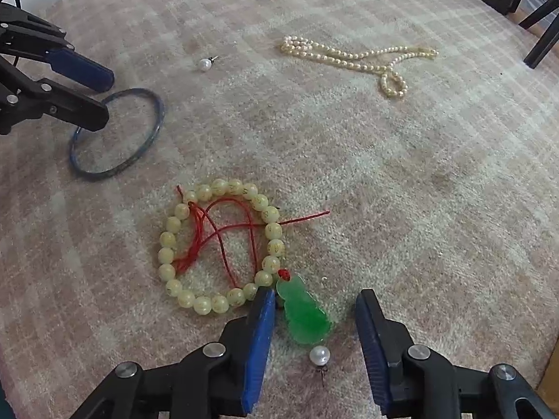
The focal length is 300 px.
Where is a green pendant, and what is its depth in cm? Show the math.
Pixel: (308, 322)
Opposite edges: (279, 278), (319, 342)
Span in the image = √((319 − 279)² + (342 − 278)²) = 75 px
Physical span ≈ 3.2 cm
Distance from the camera = focal length × physical span / span in the image = 300 × 3.2 / 75 = 12.8 cm
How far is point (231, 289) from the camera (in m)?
0.122
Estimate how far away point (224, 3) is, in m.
0.204
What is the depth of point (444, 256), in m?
0.135
